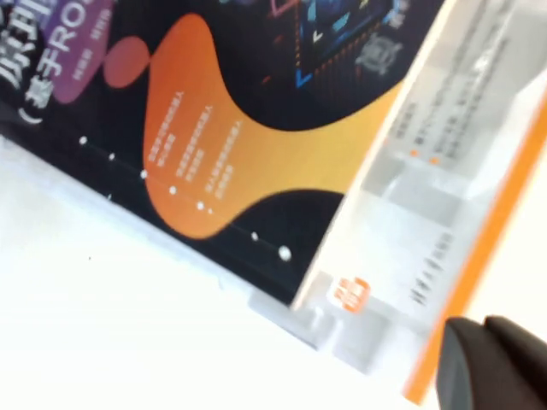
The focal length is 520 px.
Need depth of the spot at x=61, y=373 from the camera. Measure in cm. 32.0 cm
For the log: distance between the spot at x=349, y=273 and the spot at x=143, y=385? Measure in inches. 5.9 in
